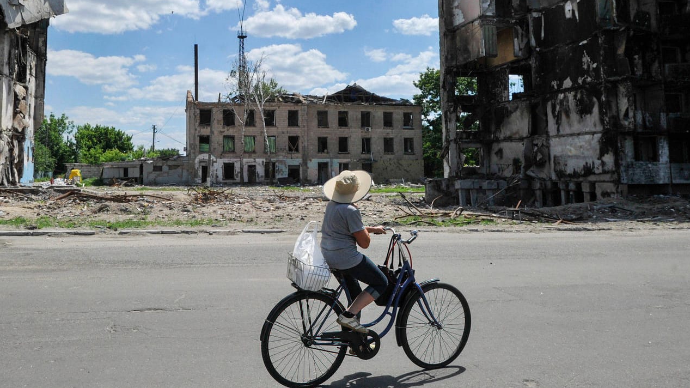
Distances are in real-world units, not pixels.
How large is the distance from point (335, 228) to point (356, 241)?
7.8 inches

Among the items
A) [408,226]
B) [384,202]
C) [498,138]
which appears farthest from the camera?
[498,138]

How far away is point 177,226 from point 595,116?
79.9 ft

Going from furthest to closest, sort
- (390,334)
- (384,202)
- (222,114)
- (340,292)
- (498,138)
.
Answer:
(222,114), (498,138), (384,202), (390,334), (340,292)

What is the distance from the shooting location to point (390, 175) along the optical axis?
59588 mm

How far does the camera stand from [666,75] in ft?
101

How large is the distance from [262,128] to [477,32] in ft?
92.9

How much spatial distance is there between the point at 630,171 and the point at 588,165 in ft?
6.97

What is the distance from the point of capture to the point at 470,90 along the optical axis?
54730 millimetres

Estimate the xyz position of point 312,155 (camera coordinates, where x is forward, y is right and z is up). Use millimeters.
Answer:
(57967, -3608, 4244)

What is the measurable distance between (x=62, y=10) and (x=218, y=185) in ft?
74.4

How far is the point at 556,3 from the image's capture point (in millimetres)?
33472

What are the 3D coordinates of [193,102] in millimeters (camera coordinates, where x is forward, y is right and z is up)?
(55223, -15962, 9550)

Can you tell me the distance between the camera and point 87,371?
4.24m

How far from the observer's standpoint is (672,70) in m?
30.6

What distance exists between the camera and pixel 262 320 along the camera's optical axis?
228 inches

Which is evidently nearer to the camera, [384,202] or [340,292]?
[340,292]

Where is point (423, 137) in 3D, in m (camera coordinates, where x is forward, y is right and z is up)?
(61.85, 9.13, 6.57)

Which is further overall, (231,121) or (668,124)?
(231,121)

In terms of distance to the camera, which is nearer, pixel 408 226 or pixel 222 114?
pixel 408 226

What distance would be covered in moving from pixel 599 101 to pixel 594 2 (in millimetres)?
5700

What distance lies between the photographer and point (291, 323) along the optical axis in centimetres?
413

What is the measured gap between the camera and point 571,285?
7.87 metres
